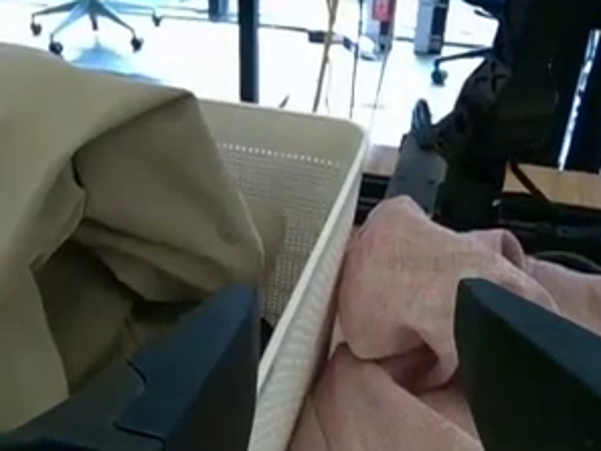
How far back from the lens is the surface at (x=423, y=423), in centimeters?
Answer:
30.2 cm
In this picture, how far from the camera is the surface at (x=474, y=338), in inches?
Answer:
3.8 in
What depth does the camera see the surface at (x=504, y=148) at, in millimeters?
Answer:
567 mm
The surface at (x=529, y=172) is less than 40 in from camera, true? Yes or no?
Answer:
Yes
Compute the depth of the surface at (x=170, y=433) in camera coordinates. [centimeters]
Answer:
6.1 cm
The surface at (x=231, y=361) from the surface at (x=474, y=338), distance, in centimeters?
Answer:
3.7 cm
